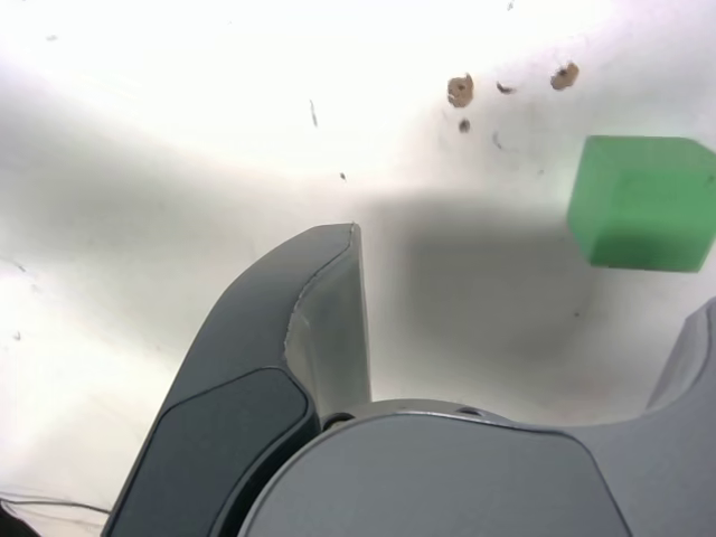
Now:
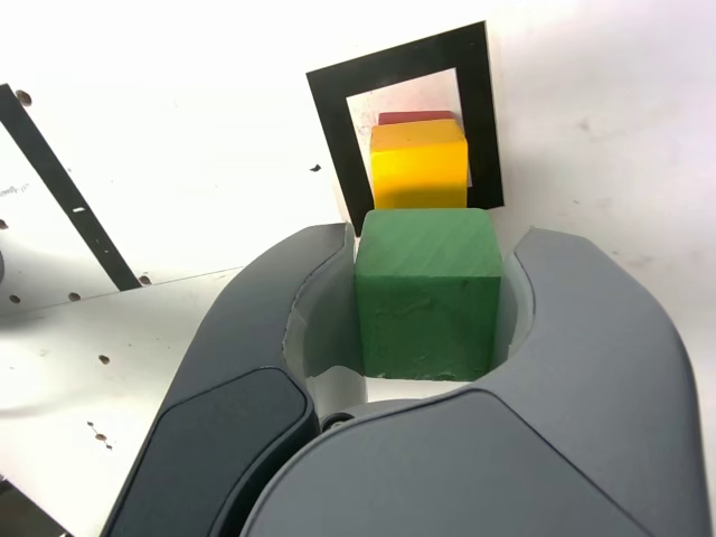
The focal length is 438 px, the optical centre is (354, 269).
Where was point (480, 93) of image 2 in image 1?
out of view
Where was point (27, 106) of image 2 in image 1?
out of view
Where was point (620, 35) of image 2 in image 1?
out of view
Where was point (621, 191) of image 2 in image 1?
out of view
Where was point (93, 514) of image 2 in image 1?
out of view
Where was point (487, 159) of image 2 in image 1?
out of view
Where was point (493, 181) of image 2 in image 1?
out of view
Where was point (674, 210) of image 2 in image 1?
out of view
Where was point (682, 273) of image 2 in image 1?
out of view
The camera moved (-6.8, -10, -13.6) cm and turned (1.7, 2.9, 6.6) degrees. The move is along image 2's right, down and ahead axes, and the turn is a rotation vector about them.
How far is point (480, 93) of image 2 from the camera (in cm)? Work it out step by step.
Same point in image 1: out of view, so can't triangulate
Estimated depth ≈ 24.1 cm
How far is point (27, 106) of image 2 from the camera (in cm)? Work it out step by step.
Same point in image 1: out of view, so can't triangulate
Estimated depth ≈ 26.0 cm
